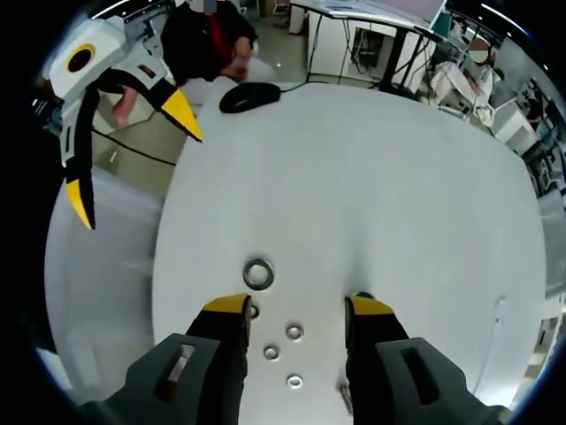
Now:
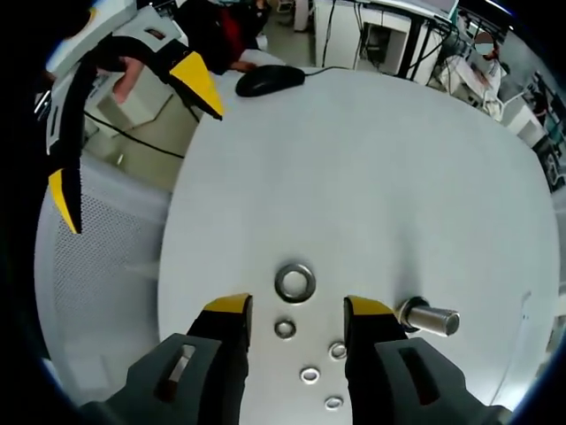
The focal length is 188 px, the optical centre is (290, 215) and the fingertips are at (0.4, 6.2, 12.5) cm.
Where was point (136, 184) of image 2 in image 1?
[133, 190]
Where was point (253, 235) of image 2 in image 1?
[229, 236]
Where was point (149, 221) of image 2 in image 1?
[144, 222]
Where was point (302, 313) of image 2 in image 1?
[264, 299]
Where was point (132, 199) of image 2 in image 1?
[129, 203]
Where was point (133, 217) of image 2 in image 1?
[130, 219]
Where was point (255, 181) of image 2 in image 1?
[232, 191]
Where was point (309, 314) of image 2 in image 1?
[271, 300]
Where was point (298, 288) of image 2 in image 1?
[260, 278]
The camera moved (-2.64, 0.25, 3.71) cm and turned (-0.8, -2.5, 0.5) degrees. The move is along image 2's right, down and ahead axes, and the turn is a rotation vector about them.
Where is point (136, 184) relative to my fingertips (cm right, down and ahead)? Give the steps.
Same point in image 1: (133, 190)
Lens distortion: too large to triangulate
Depth ≈ 16.0 cm
Right of the camera ≈ -17.6 cm
Down from the camera ≈ -3.6 cm
Offset = (right, down, depth) - fingertips = (-17.6, -3.6, 16.0) - (0.4, 6.2, 12.5) = (-18.0, -9.8, 3.5) cm
Would the fingertips close on that exact spot? no
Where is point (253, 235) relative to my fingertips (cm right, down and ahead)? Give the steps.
Same point in image 1: (229, 236)
Lens distortion: too large to triangulate
Depth ≈ 17.2 cm
Right of the camera = (x - centre x) · depth / focal length = (253 - 290) · 17.2 / 188 = -3.4 cm
Down from the camera = (y - centre y) · depth / focal length = (235 - 215) · 17.2 / 188 = 1.8 cm
Offset = (right, down, depth) - fingertips = (-3.4, 1.8, 17.2) - (0.4, 6.2, 12.5) = (-3.8, -4.4, 4.7) cm
Would the fingertips close on that exact spot? no
